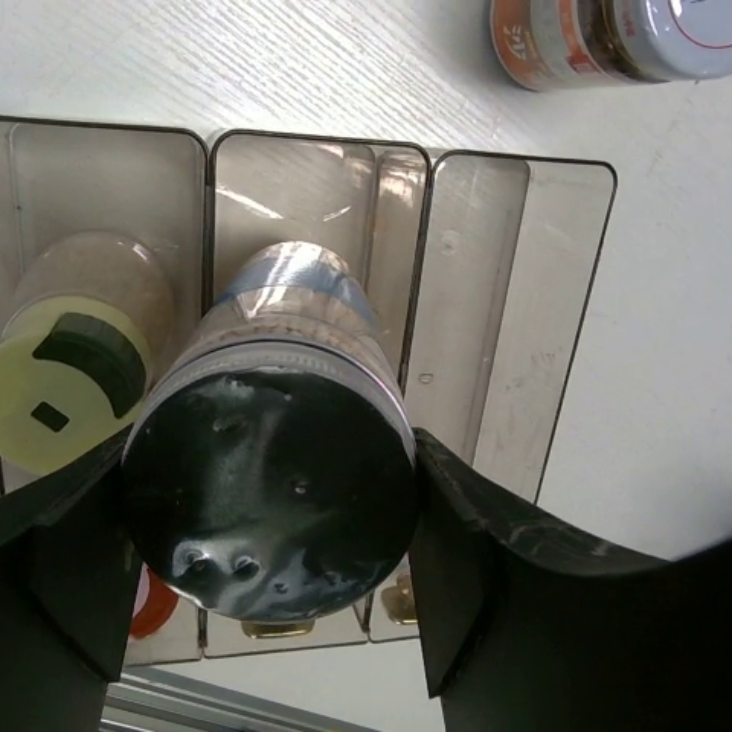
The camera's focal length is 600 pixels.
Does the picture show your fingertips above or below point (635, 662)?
above
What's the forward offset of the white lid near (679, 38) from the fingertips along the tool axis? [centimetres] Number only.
11.2
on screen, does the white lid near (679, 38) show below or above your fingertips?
above
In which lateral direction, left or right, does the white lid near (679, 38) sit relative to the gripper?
right
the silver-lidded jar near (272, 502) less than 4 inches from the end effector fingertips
yes
